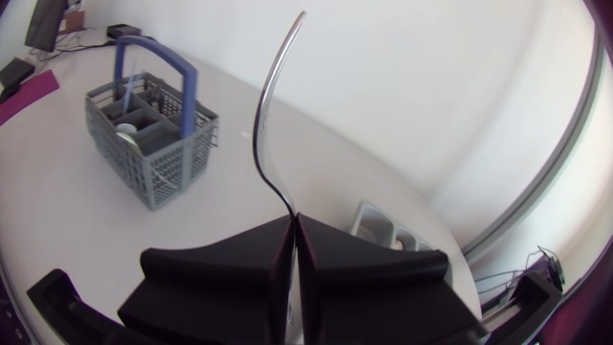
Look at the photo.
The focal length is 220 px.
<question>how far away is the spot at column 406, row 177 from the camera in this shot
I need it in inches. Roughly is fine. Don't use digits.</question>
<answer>twenty-eight inches</answer>
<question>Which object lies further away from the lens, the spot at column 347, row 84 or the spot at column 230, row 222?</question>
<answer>the spot at column 347, row 84</answer>
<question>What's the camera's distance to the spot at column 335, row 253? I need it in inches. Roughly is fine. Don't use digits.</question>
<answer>two inches</answer>
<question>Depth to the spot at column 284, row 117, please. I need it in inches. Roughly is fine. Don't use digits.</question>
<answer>twenty-six inches</answer>
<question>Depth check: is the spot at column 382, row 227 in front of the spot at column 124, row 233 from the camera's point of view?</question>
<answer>no</answer>
